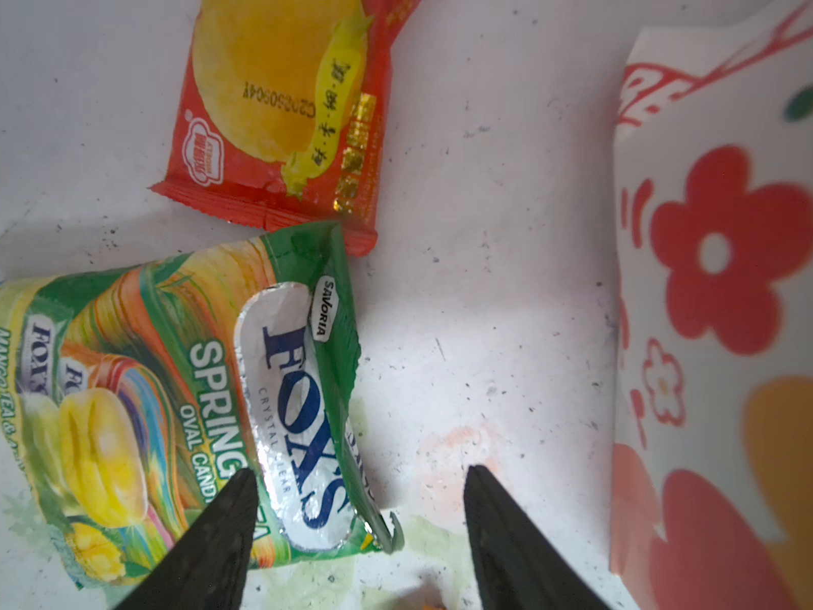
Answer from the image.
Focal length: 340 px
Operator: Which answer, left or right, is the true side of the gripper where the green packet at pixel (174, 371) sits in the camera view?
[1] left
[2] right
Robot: 1
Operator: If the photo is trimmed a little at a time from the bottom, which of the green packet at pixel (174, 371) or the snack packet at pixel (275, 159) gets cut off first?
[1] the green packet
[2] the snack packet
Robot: 1
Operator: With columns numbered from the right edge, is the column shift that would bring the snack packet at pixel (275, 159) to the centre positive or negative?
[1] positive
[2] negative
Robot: 2
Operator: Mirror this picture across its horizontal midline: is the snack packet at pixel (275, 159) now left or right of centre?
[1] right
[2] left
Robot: 2
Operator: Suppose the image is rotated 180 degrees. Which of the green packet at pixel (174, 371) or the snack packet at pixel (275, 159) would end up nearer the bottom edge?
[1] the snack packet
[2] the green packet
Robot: 1
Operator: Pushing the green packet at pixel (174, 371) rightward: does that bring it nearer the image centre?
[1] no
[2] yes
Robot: 2
